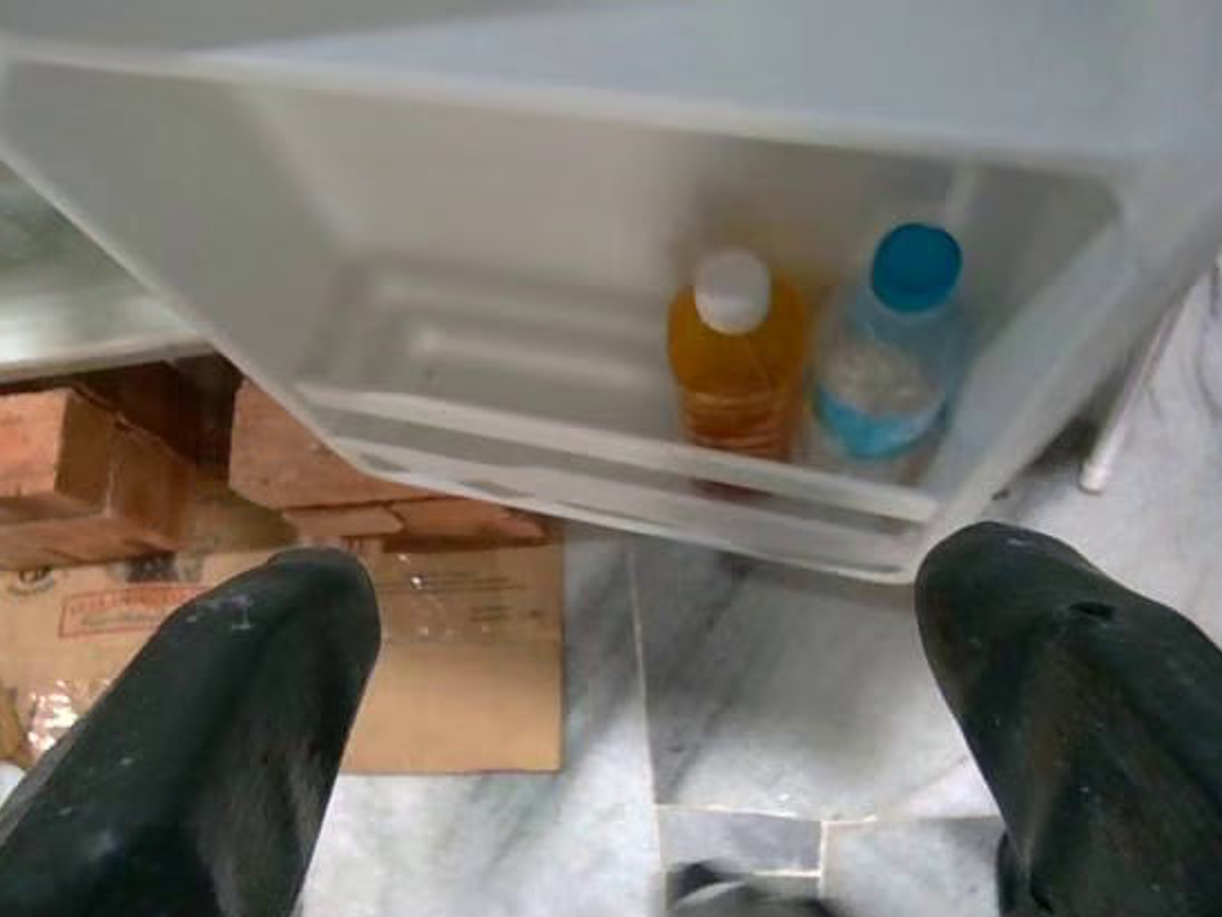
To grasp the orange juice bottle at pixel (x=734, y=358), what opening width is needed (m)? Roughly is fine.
0.06 m
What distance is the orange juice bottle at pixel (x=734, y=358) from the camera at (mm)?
414 mm
